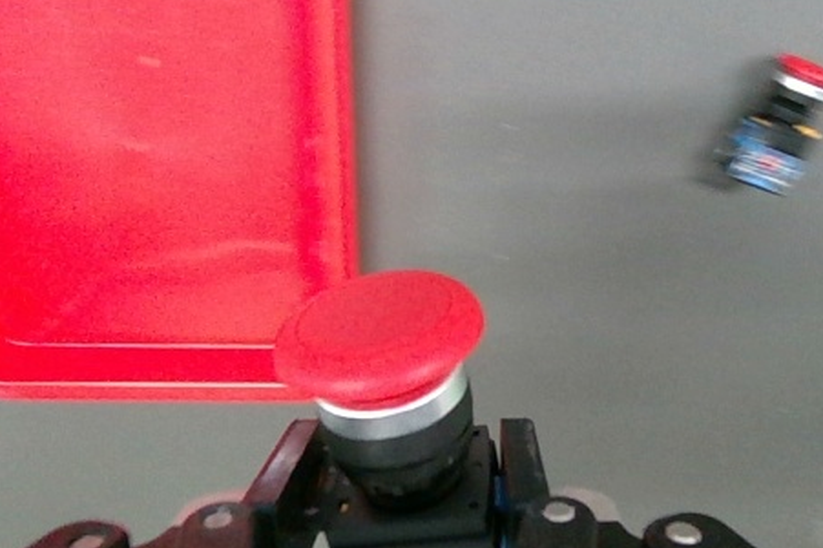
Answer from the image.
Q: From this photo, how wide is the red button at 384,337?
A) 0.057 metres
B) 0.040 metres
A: B)
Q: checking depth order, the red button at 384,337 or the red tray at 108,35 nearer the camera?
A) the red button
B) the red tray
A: A)
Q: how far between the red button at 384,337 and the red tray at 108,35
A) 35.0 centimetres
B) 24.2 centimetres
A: A)
